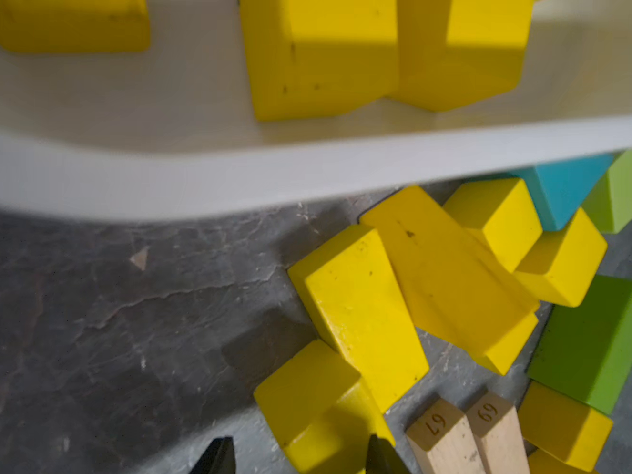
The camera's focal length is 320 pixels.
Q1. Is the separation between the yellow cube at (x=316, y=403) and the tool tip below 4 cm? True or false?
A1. true

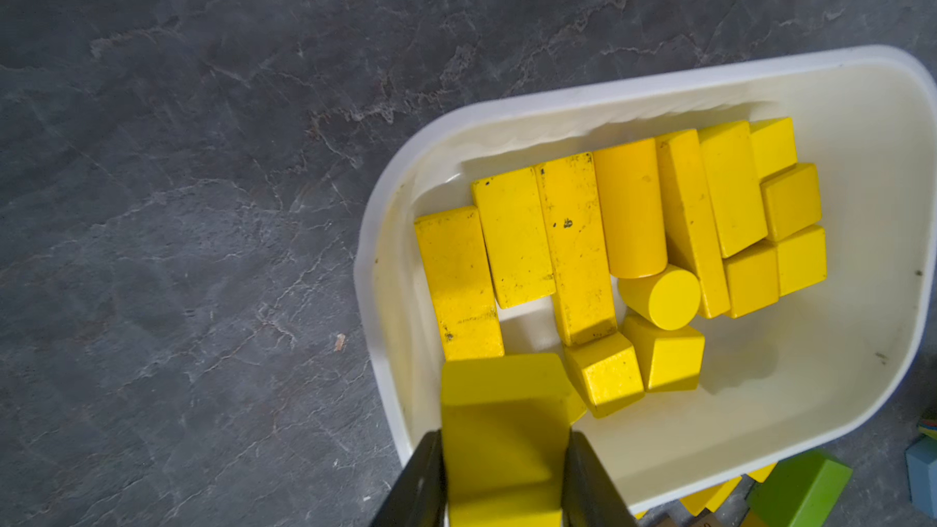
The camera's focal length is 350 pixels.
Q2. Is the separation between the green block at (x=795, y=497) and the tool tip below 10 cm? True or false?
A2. false

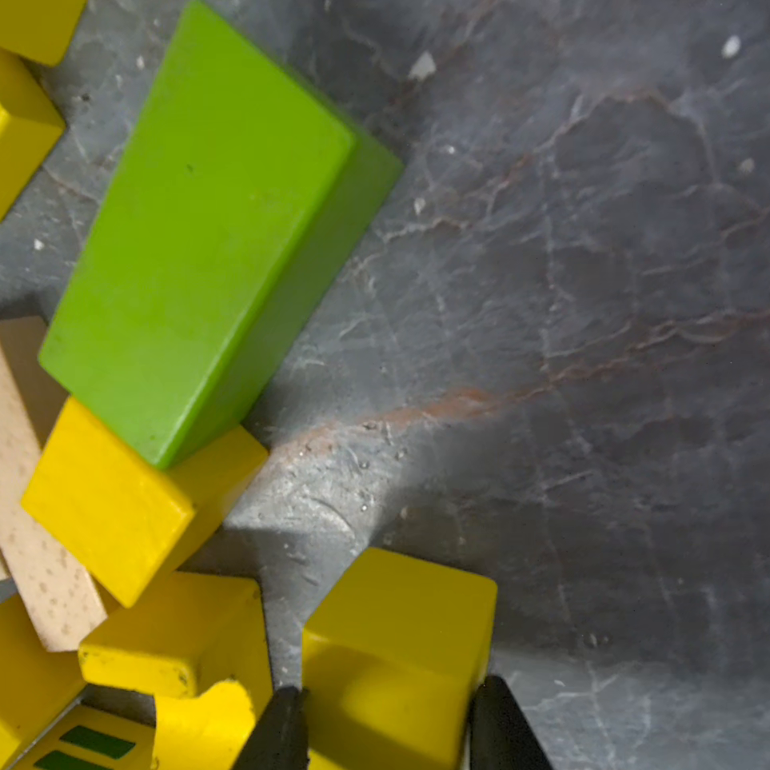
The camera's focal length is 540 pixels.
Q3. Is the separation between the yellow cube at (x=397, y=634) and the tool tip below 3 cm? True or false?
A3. true

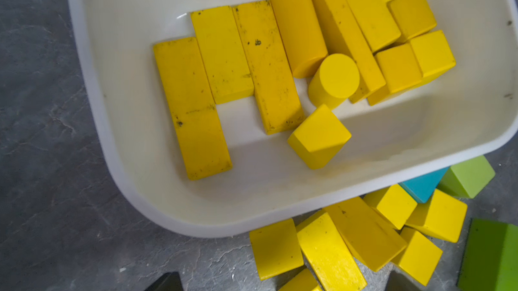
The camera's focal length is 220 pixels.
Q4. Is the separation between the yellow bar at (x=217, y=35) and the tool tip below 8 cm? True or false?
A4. false

